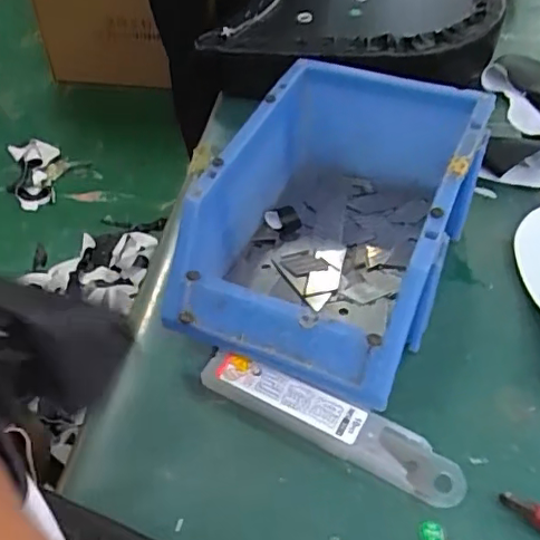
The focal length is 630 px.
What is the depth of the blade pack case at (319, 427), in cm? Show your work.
Endpoints: (209, 358), (466, 494)
Actual size: about 13.7 cm
Size in pixels = sqrt((466 - 209)^2 + (494 - 358)^2) = 291 px
Depth = focal length * actual size / size in pixels = 630 * 13.7 / 291 = 29.7 cm
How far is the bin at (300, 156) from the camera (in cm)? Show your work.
Endpoints: (375, 74), (267, 365)
Actual size: about 17.0 cm
Size in pixels = sqrt((375 - 267)^2 + (365 - 74)^2) = 310 px
Depth = focal length * actual size / size in pixels = 630 * 17.0 / 310 = 34.5 cm
